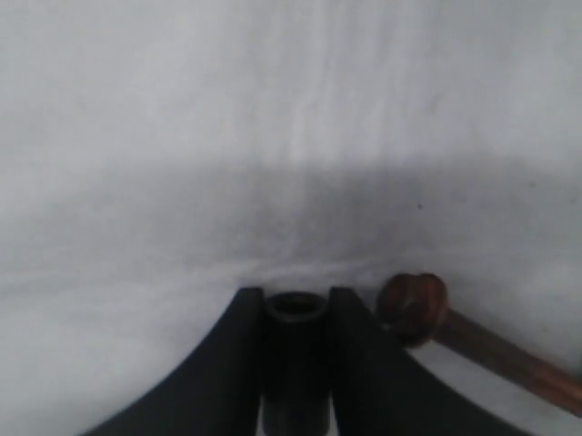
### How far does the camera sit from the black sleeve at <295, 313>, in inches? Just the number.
4.1

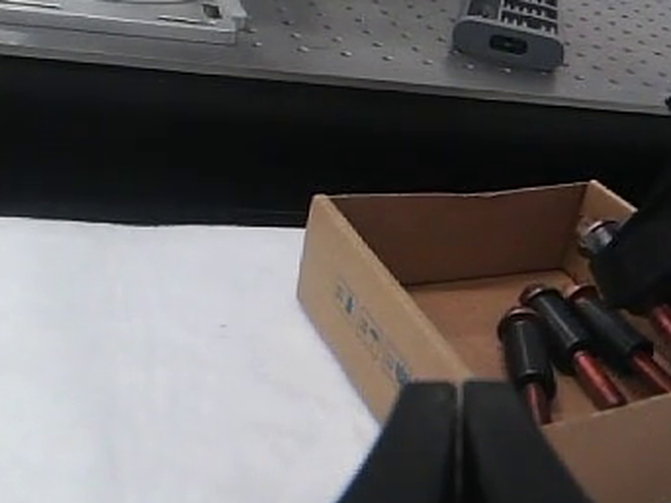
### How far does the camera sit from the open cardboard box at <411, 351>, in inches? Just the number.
12.3

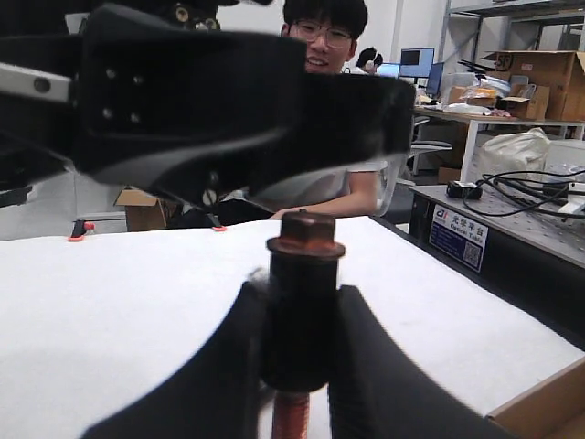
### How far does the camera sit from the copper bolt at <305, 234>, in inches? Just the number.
4.4

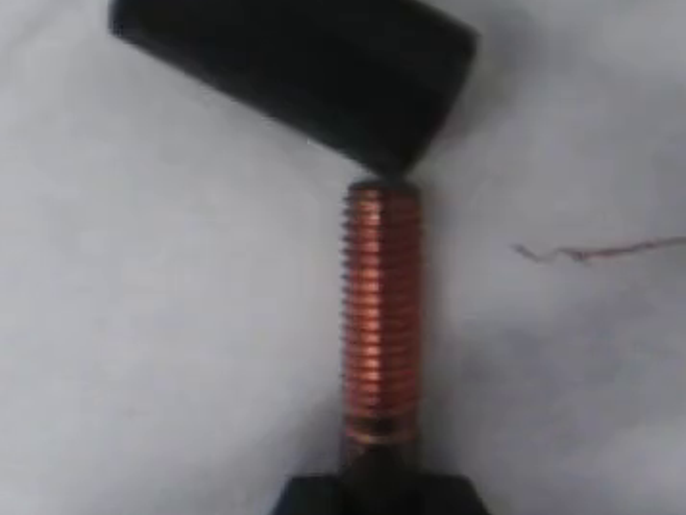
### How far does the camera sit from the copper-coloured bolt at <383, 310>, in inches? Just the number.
4.2

